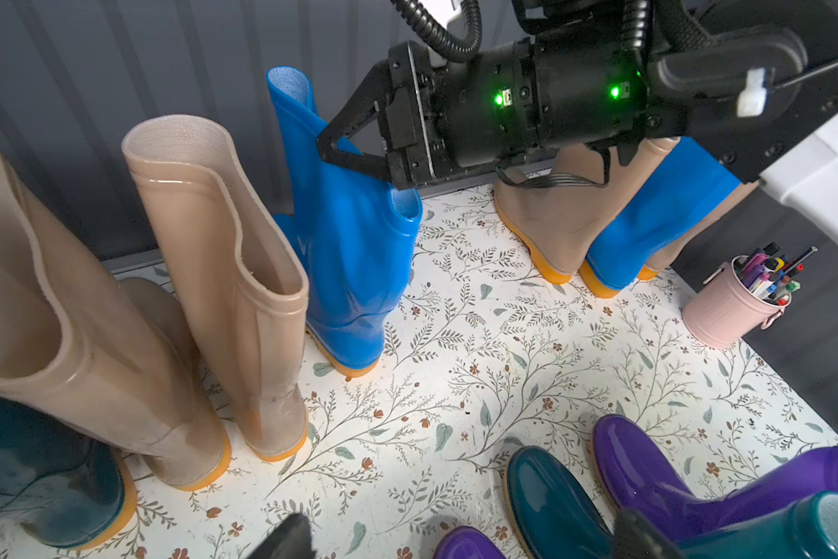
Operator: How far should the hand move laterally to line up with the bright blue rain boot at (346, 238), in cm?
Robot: 8.9 cm to the left.
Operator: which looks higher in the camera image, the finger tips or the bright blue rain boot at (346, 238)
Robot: The bright blue rain boot at (346, 238).
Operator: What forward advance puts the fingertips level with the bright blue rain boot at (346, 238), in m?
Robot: 0.230 m.
